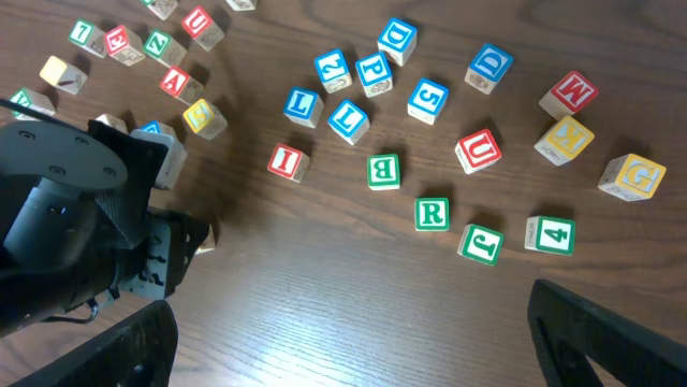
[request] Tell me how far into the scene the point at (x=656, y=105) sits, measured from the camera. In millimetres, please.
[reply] 326 mm, roughly.
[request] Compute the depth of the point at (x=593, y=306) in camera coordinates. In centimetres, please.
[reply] It's roughly 7.7 cm from the lens.
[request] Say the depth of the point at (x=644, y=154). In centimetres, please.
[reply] 32.3 cm, roughly.
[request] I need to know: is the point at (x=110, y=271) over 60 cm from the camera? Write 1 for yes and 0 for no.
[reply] 0
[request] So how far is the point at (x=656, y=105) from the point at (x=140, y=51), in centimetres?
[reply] About 56.5 cm.
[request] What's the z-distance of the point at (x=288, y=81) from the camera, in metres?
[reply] 0.400 m, roughly.
